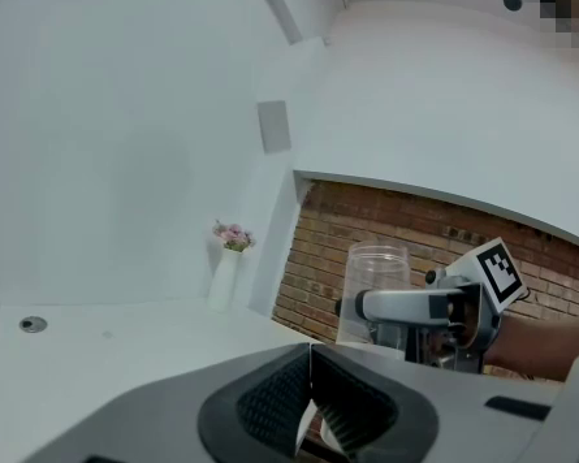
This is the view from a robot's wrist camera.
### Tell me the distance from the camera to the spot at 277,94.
Approximately 76.1 cm.

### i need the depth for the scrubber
Scrubber not found.

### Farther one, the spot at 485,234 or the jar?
The spot at 485,234.

